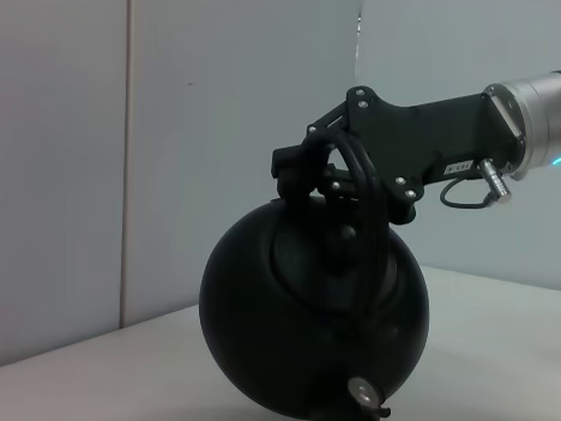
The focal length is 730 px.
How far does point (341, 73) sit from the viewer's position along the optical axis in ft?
2.906

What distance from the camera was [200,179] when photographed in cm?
69.0

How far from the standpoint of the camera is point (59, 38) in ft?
1.759

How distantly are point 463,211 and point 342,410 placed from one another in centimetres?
58.8

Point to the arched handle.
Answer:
(366, 167)

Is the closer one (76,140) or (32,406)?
(32,406)

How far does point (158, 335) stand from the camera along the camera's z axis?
616mm

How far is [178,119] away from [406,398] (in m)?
0.313

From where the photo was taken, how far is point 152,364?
0.550 meters

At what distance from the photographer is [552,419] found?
1.564 feet

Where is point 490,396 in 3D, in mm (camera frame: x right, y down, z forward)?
(147, 130, 511)

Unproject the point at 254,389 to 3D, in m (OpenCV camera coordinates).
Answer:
(-0.012, 0.087, 0.360)

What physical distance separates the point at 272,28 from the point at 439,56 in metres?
0.231

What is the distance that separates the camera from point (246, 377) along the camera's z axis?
0.360 metres

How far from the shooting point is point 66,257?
57.1 cm

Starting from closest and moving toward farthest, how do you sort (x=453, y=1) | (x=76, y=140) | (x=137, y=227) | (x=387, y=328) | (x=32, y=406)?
(x=387, y=328)
(x=32, y=406)
(x=76, y=140)
(x=137, y=227)
(x=453, y=1)

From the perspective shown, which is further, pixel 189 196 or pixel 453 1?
pixel 453 1

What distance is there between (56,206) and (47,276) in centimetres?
5.3
